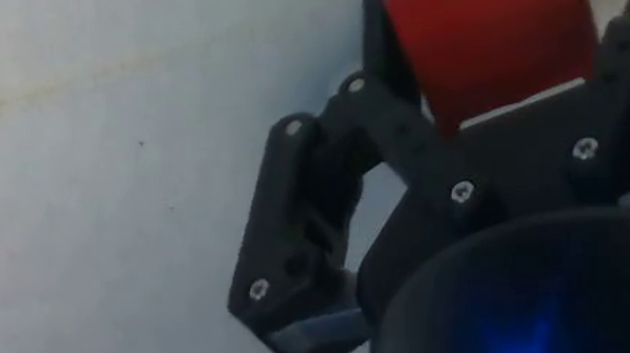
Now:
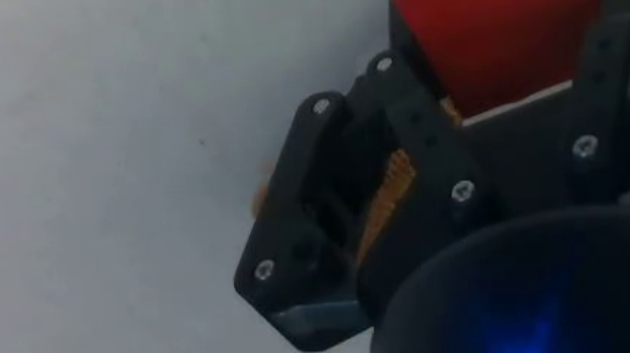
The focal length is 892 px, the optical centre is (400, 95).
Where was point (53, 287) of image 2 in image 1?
out of view
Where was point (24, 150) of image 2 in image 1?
out of view
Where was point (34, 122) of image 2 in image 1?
out of view
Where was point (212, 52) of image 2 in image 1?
out of view
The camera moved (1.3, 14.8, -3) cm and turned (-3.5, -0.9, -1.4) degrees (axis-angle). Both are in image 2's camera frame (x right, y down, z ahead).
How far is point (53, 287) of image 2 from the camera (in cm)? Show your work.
Same point in image 1: out of view, so can't triangulate
Estimated depth ≈ 55.5 cm
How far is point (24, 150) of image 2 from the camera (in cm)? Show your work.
Same point in image 1: out of view, so can't triangulate
Estimated depth ≈ 48.3 cm
